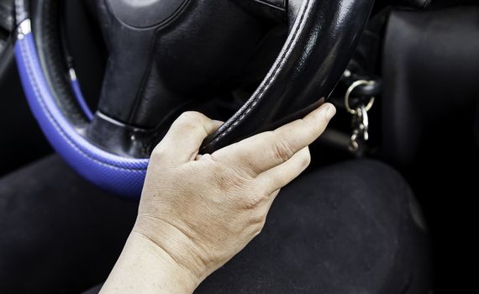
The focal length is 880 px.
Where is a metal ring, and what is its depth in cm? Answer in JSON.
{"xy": [353, 89], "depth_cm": 73.8}
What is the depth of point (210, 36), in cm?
62.1
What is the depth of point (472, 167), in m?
0.745
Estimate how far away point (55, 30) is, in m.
0.730
